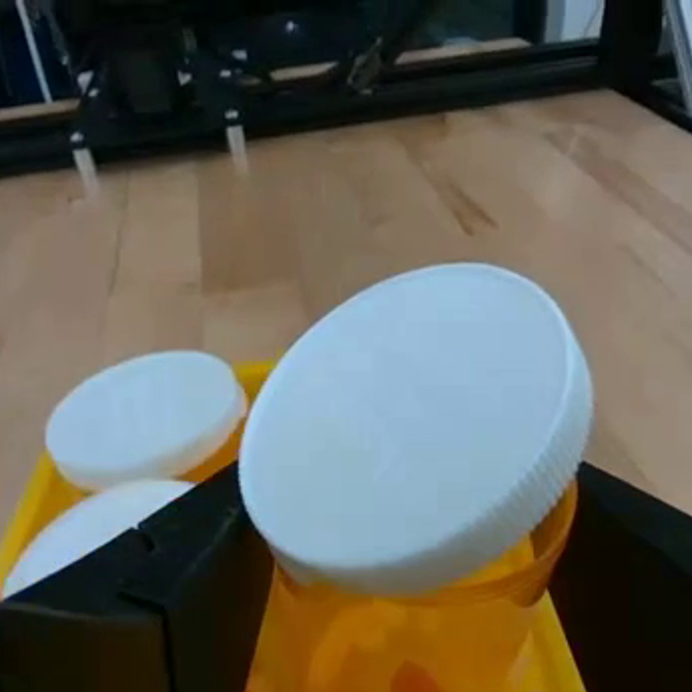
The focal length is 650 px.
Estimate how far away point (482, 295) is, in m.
0.086
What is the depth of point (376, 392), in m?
0.081
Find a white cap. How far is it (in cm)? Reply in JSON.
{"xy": [418, 430], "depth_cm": 7.5}
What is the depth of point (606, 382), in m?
0.245
